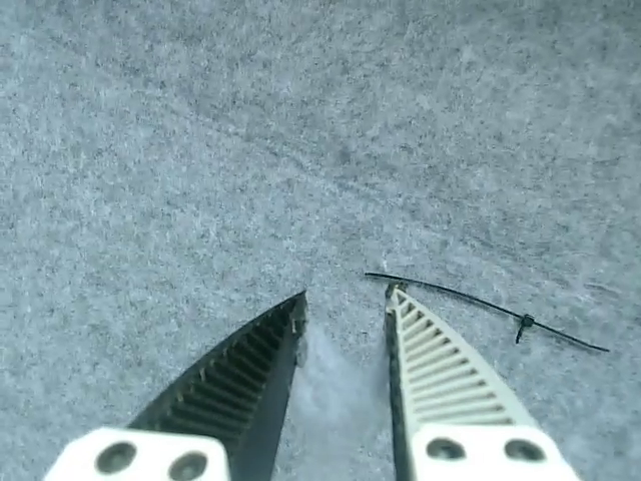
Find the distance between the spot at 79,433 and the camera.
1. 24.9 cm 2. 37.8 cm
1
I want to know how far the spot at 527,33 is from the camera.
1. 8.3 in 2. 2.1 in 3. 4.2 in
1
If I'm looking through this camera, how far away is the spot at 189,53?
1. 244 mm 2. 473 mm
1
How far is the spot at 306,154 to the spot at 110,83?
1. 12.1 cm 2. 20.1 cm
1
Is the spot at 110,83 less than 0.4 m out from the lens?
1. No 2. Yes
2
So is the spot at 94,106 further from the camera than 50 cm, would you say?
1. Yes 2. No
2
